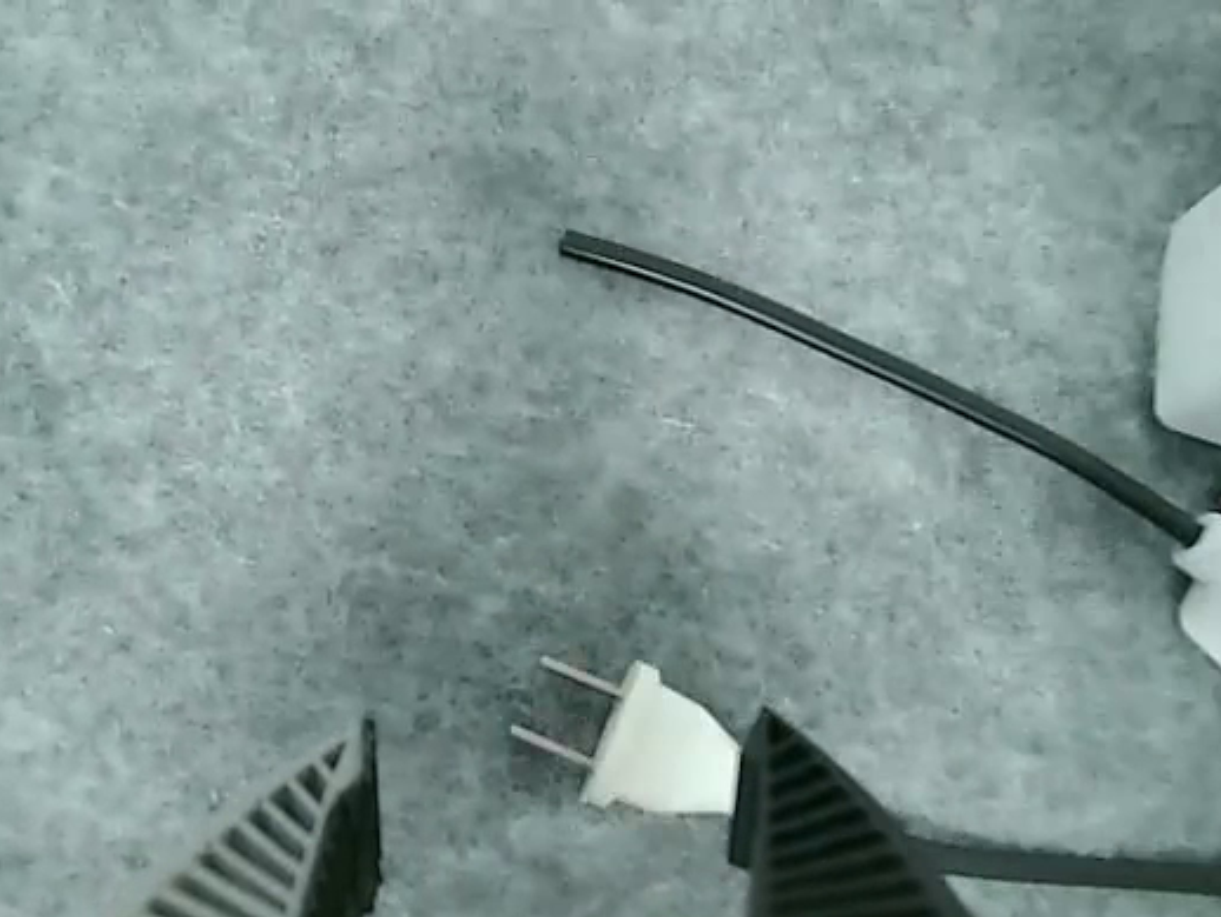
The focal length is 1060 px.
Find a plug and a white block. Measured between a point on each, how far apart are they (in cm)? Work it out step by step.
Plug: pixel (663, 760), depth ≈ 17.5 cm
White block: pixel (1203, 317), depth ≈ 19.9 cm
Offset across the image ≈ 13.1 cm
Depth offset = 19.9 − 17.5 = 2.4 cm
Total distance = √(offset across the image² + depth offset²) = √(13.1² + 2.4²) = 13.3 cm
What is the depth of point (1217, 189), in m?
0.207
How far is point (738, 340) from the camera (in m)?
0.199
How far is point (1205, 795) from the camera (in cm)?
19.9
